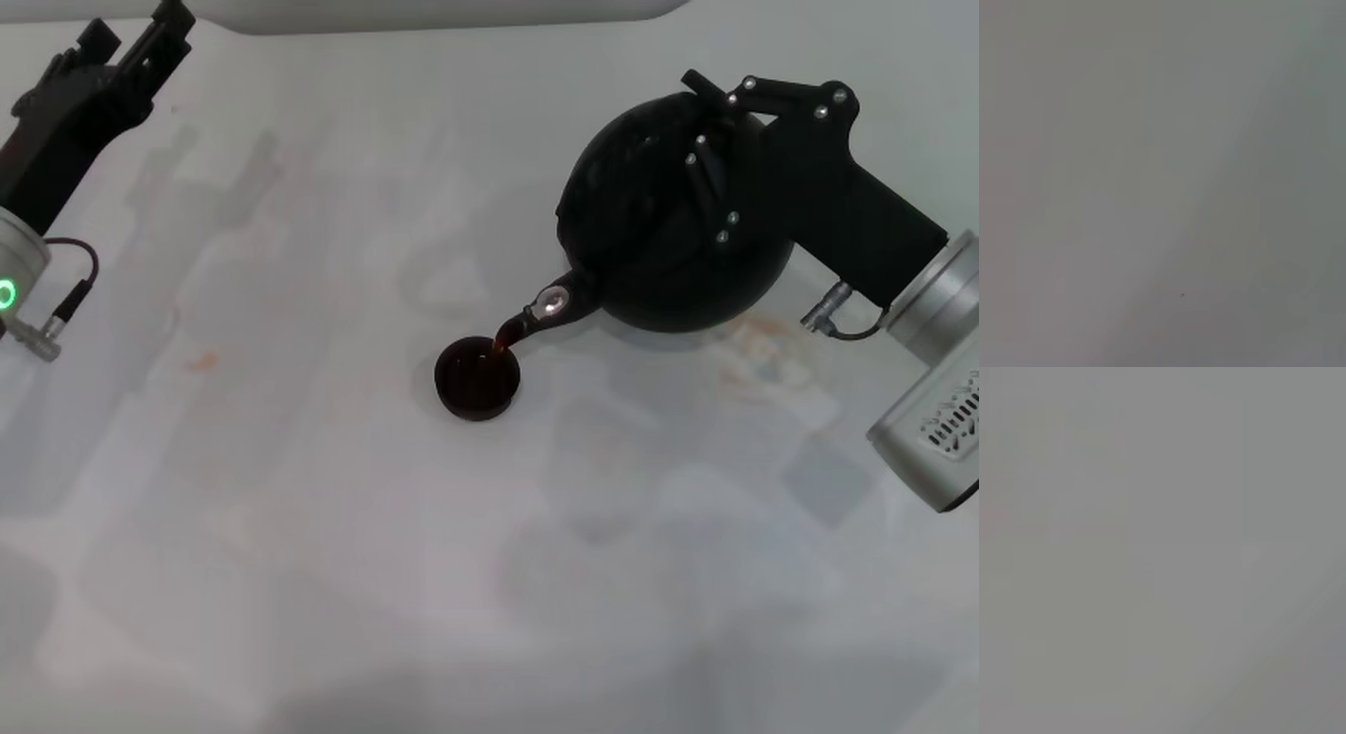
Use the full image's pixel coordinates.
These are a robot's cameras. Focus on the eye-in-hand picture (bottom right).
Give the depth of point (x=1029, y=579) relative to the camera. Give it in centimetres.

Its depth is about 62.8 centimetres.

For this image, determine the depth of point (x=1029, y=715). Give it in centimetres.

Maybe 58.7 centimetres.

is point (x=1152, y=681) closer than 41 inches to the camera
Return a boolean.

true

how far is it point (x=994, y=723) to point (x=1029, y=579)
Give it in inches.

It's about 3.6 inches.

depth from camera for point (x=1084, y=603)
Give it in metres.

About 0.607 metres.

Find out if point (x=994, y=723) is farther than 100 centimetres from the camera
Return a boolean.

false

